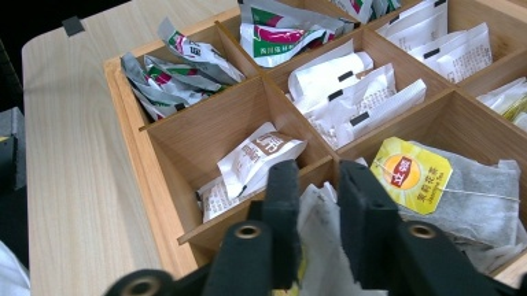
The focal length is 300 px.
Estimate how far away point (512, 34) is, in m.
0.170
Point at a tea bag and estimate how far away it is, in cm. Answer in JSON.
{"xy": [475, 214], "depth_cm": 12.3}
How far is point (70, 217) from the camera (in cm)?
21.8
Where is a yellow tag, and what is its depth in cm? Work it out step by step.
Pixel: (411, 170)
Edges: (375, 160), (441, 189)
Span in the image = √((441 − 375)² + (189 − 160)²) = 72 px
Real span ≈ 3.0 cm
Depth = focal length × real span ÷ span in the image = 300 × 3.0 ÷ 72 = 12.5 cm
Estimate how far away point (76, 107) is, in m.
0.291
